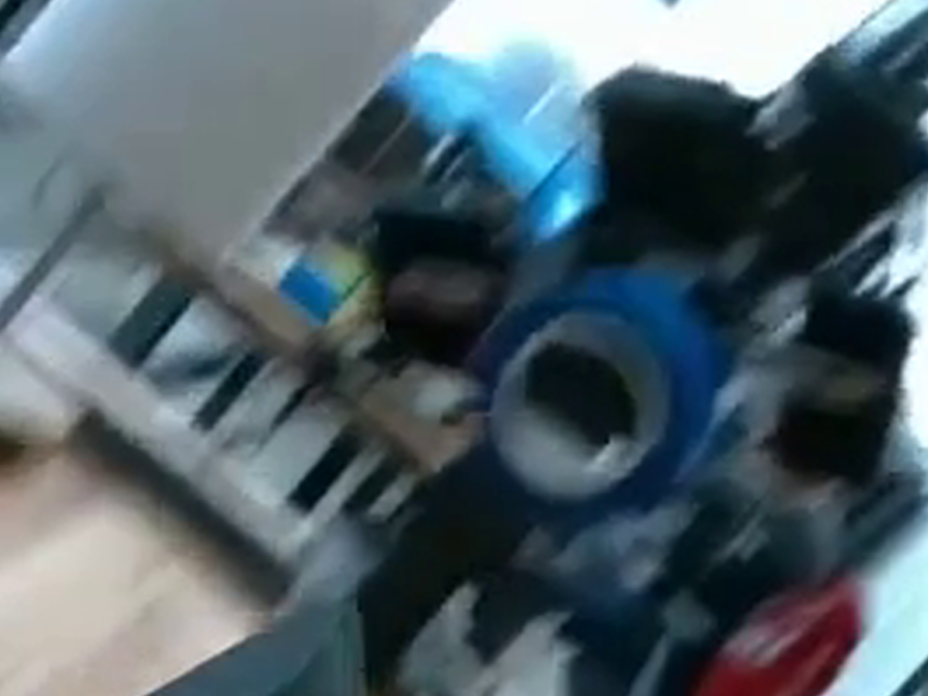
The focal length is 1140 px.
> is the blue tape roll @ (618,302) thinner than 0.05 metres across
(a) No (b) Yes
(a)
